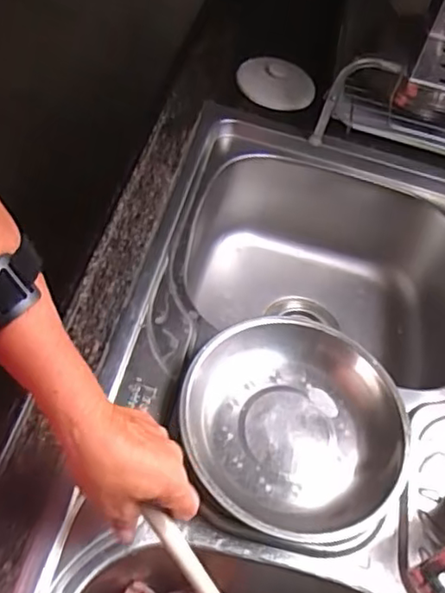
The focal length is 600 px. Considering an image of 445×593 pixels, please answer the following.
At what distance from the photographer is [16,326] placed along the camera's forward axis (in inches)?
14.87

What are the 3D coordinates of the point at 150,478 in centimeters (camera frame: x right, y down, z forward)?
(-4.7, 12.0, 40.5)

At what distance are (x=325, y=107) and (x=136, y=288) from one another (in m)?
0.345

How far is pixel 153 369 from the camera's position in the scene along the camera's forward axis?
1.908 feet

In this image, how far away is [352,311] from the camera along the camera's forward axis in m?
0.902

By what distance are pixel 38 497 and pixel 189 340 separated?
204mm

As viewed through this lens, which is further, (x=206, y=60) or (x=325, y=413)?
(x=206, y=60)

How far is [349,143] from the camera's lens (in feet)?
2.714

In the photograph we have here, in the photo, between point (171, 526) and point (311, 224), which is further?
point (311, 224)

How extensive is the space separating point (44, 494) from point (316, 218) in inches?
26.40

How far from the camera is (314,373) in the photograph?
61.2cm

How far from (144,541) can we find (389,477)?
0.216 metres

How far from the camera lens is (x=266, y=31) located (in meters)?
1.187

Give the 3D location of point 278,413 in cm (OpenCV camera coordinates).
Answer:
(5.3, 11.0, 57.7)

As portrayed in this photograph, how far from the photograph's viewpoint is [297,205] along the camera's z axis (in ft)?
3.288

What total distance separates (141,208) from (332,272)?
1.149 ft

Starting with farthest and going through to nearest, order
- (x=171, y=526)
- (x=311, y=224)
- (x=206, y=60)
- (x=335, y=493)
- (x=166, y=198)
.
(x=311, y=224), (x=206, y=60), (x=166, y=198), (x=335, y=493), (x=171, y=526)

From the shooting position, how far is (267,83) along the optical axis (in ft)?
2.778

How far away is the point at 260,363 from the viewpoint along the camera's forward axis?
0.599m

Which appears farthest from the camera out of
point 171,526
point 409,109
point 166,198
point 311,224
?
point 311,224

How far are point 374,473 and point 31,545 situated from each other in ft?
0.964

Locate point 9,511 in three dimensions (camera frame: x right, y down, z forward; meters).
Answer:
(-0.165, 0.166, 0.479)
